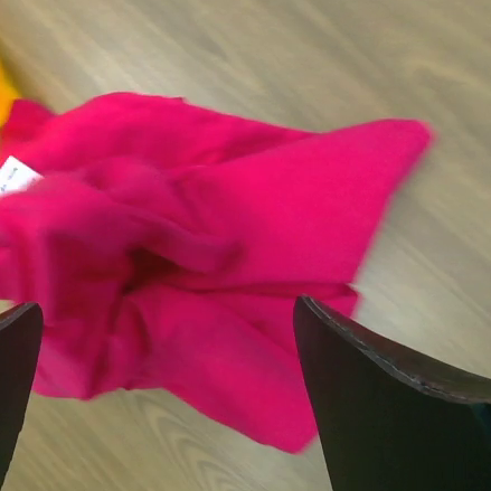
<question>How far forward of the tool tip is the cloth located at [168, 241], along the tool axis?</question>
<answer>57 millimetres</answer>
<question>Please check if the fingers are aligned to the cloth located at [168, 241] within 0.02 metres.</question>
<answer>No</answer>
